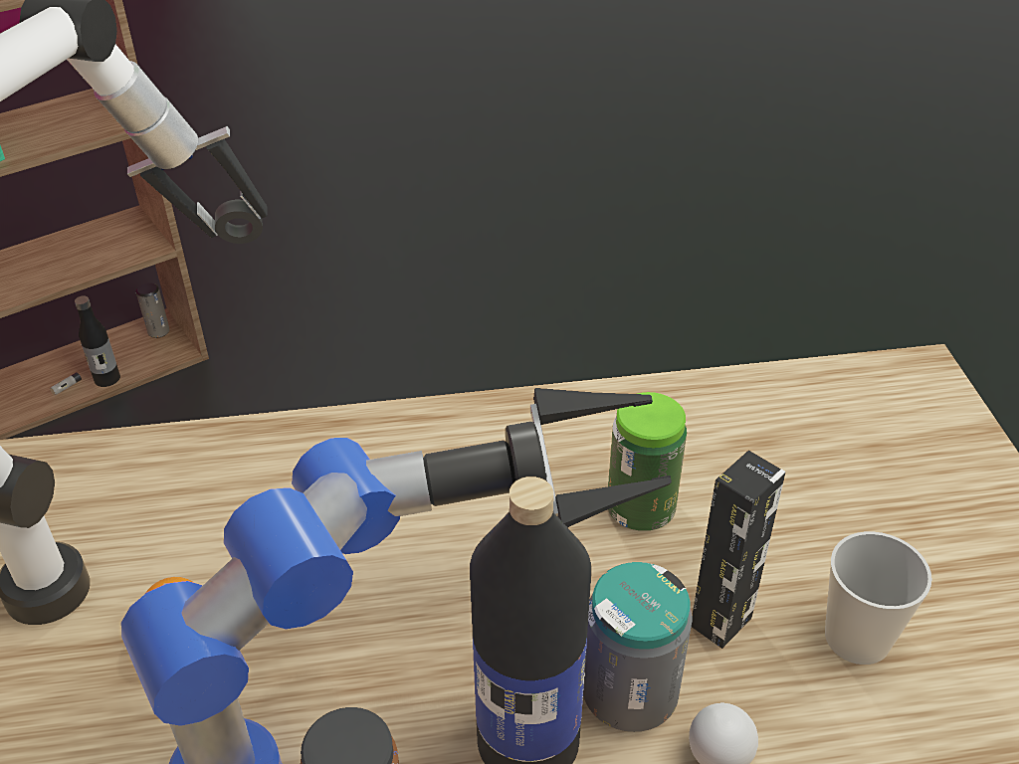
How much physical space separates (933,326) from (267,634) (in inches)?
85.86

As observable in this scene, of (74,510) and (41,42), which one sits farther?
(74,510)

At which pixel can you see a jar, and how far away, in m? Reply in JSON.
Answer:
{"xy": [646, 458], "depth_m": 1.055}

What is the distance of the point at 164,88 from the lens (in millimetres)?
3728

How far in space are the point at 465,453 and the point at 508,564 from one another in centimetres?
19.7

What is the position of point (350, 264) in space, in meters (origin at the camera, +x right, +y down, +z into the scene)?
(-0.423, -0.315, 2.975)

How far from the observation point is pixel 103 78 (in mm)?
1102

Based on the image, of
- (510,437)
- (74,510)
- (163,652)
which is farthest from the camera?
(74,510)

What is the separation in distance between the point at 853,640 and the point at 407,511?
0.411m

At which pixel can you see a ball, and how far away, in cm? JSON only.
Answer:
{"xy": [722, 735], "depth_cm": 90.0}

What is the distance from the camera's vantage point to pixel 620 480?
1093 mm

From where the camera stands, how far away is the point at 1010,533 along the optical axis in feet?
3.697

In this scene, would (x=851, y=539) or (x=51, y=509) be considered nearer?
(x=851, y=539)

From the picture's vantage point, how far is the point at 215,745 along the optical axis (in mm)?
841

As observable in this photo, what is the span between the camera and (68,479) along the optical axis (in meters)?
1.188

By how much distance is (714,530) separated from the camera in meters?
0.945

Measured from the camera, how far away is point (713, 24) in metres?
4.081

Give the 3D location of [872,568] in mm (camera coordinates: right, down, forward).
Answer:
(331, 171, 1019)

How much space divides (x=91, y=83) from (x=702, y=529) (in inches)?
29.87
